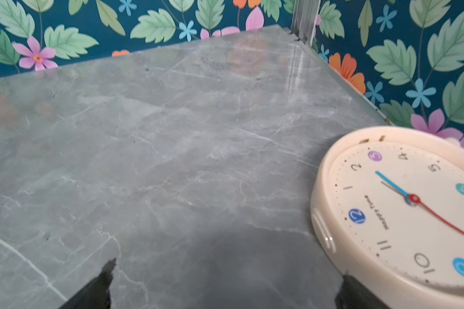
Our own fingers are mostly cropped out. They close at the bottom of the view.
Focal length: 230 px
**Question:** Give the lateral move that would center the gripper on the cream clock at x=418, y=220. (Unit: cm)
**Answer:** Right 13.3 centimeters.

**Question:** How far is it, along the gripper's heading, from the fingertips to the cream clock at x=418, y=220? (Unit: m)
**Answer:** About 0.059 meters.

